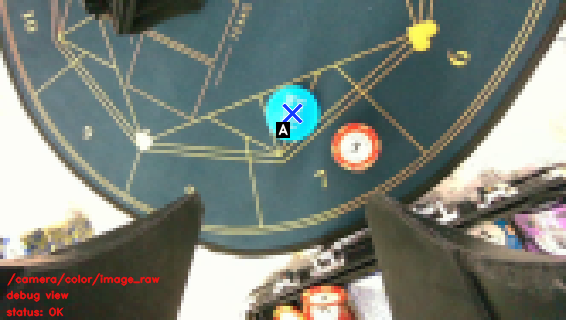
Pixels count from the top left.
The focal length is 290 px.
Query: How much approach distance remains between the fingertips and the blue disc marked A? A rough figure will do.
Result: 12 centimeters
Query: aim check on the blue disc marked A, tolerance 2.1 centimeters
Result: no
